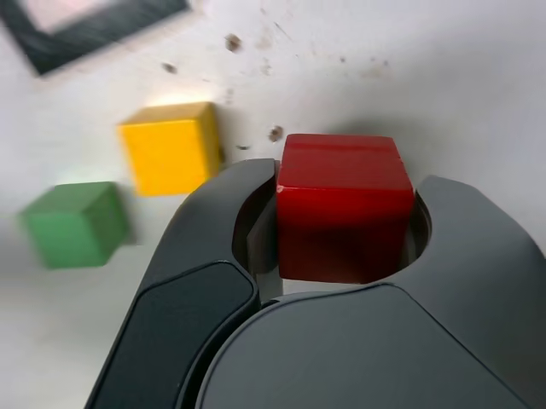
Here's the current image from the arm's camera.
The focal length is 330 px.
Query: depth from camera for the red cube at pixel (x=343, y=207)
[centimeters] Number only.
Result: 9.6
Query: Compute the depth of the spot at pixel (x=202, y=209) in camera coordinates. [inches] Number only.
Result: 3.7
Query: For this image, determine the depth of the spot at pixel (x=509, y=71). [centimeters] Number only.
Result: 18.2
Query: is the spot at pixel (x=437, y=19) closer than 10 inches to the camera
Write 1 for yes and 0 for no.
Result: 1
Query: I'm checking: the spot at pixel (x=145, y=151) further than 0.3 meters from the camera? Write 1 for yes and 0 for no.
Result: 0
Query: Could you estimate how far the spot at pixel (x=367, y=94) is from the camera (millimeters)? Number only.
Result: 189
